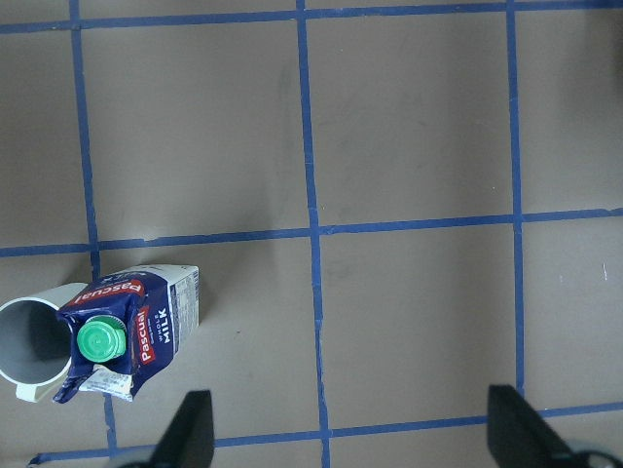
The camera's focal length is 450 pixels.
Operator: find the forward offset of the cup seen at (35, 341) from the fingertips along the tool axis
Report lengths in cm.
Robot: 29.7
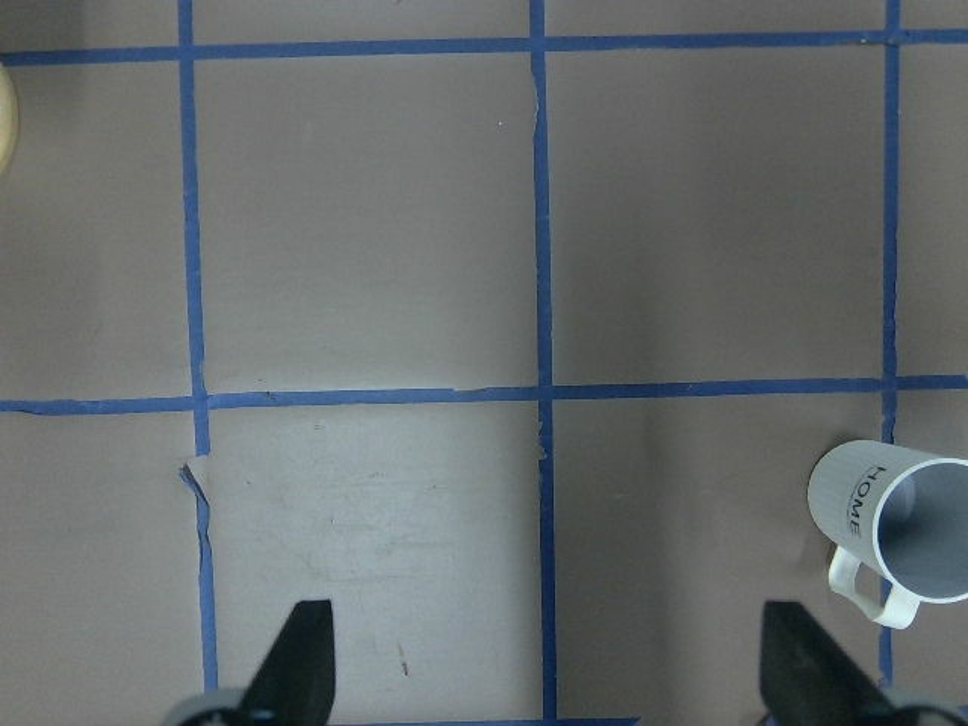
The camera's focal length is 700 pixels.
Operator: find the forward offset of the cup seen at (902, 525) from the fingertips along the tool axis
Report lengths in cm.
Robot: 31.6
